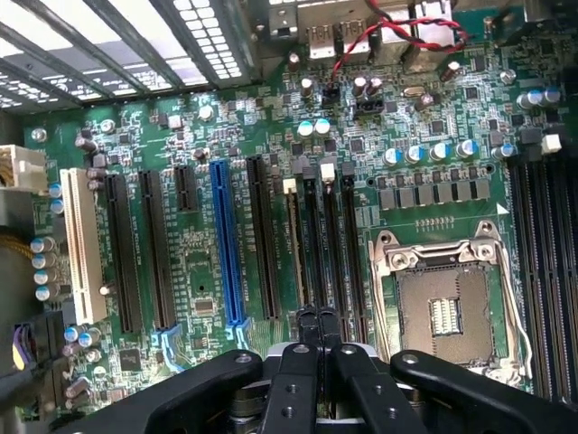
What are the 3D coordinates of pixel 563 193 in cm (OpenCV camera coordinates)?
(15.1, -1.5, 19.3)

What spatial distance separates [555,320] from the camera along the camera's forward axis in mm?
192

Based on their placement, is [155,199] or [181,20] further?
[155,199]

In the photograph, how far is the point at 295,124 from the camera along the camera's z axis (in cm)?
20.1

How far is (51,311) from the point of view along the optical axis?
20.5cm

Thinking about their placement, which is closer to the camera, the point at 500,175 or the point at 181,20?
the point at 181,20

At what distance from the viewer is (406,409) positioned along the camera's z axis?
0.08 metres

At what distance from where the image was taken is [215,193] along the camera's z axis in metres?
0.19

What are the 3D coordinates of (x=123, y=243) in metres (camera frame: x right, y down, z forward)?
(-0.093, 0.013, 0.200)

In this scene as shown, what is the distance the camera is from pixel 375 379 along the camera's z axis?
0.09 meters

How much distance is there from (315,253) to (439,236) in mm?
70

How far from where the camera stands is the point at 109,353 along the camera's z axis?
0.21 m

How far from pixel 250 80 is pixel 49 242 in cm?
14.8

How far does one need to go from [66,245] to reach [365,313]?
0.577 feet

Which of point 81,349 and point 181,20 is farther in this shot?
point 81,349

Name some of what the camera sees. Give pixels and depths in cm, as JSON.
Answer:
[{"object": "ram", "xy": [293, 244], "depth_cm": 19.9}, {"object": "empty CPU socket", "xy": [446, 307], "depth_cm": 19.6}]

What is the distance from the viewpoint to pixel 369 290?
0.650 feet
